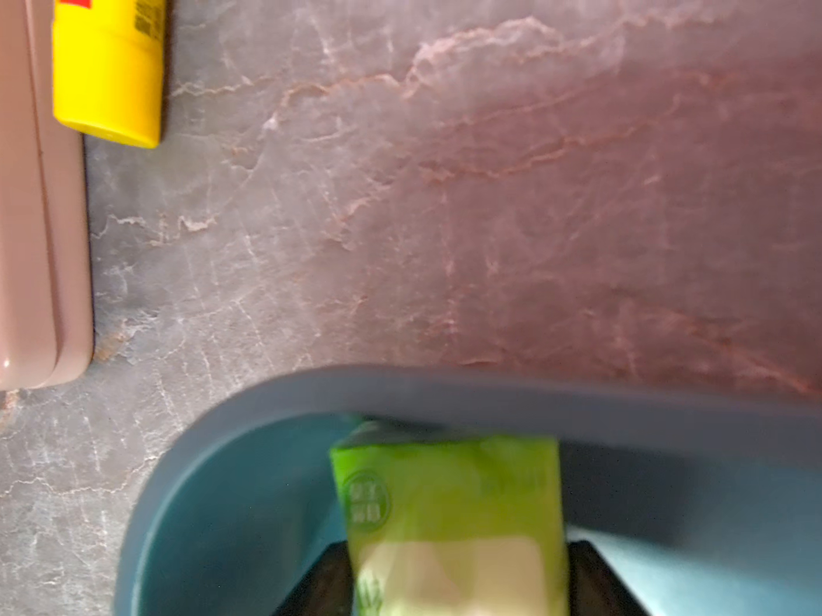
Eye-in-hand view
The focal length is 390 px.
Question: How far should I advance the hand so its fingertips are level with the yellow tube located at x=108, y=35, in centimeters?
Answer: Still 7.3 cm.

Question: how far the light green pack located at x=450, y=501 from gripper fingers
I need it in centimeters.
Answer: Around 2.2 cm, I'd say.

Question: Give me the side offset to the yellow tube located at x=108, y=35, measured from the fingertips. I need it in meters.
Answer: 0.100 m to the left to line up with the yellow tube located at x=108, y=35.

